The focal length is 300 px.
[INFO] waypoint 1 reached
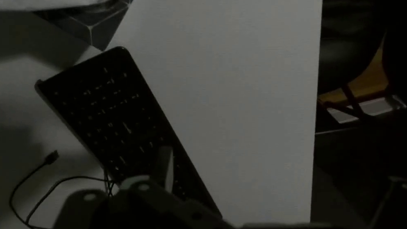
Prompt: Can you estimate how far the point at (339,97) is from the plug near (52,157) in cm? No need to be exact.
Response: 127 cm

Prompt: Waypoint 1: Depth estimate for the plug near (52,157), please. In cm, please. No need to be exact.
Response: 52 cm

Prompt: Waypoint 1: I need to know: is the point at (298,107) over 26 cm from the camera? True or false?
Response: true

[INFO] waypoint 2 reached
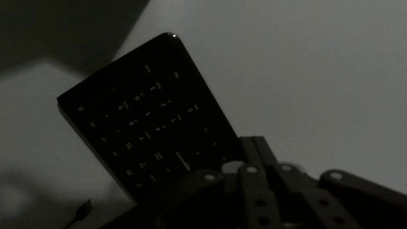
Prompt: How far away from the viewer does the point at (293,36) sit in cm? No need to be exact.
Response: 29 cm

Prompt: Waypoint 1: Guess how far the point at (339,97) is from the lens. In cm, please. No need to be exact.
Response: 141 cm

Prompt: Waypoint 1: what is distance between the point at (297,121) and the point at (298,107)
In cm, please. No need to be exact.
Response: 3 cm

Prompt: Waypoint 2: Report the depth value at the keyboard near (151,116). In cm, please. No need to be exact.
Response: 30 cm

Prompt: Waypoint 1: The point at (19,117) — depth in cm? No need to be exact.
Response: 47 cm

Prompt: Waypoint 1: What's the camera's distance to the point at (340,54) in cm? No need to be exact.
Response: 81 cm

